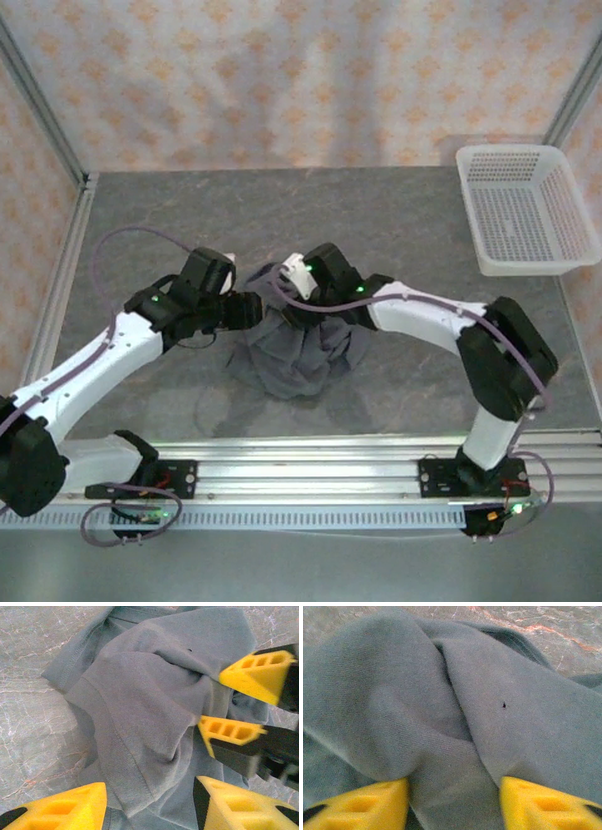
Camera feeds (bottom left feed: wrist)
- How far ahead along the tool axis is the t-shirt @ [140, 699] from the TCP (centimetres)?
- 6 centimetres.
